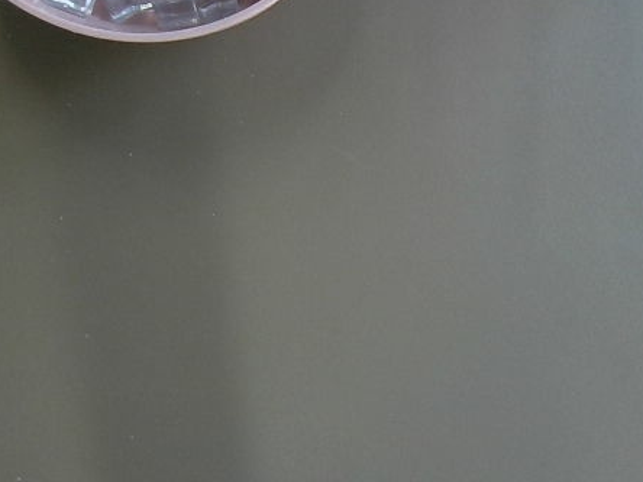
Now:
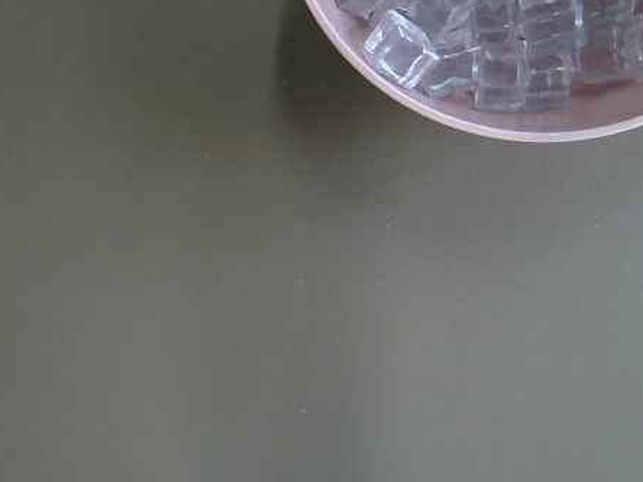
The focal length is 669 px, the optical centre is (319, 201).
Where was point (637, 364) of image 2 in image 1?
[370, 235]
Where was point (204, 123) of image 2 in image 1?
out of view
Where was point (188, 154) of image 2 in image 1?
out of view
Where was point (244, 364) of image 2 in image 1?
[23, 304]
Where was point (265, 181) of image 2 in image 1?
[9, 132]
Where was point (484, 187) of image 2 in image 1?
[208, 102]
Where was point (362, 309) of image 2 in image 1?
[121, 233]
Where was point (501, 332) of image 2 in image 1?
[248, 230]
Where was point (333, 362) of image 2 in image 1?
[105, 286]
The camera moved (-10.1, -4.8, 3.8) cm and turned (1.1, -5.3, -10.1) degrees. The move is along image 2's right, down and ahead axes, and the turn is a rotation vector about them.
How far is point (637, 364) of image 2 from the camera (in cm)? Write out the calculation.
Match in image 1: (370, 235)
Lens distortion: small
Without the rotation = (370, 235) rotated by (-1.1, 5.3, 10.1) degrees = (425, 262)
Parallax in x = 425 - 637 = -212 px
Pixels from centre = 425 - 319 = 106 px
Depth = (focal length × move right - pixels from centre × move ahead) / parallax = (669 × (-10.1) - 106 × 3.8) / (-212) = (-6756.9 - 402.8) / (-212) = -7159.7 / (-212) = 33.8 cm
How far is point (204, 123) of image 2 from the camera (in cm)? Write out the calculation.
Match in image 1: out of view, so can't triangulate
Depth by eye ≈ 35.3 cm
